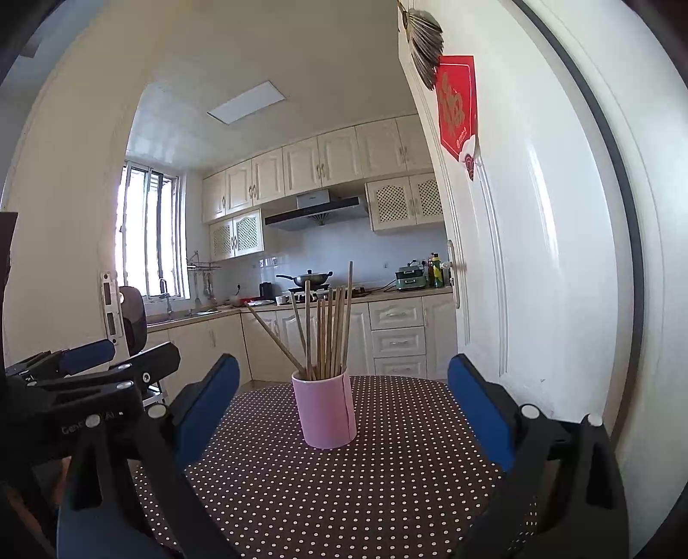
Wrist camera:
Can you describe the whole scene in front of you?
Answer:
I'm looking into a kitchen with cream cabinets, a range hood and a bright barred window on the left. In front of me is a table covered in a brown dotted cloth, with a pink container of thin sticks standing on it. A white door with a red decoration is on the right.
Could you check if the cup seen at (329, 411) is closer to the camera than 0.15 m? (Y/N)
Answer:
N.
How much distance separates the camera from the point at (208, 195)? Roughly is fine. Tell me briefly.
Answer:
That's 2.6 m.
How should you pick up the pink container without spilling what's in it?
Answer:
Grip it gently around its sides and keep it upright while lifting.
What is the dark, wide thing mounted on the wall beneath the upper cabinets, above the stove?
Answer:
It is a range hood.
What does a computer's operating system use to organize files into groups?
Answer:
Folders, also called directories.
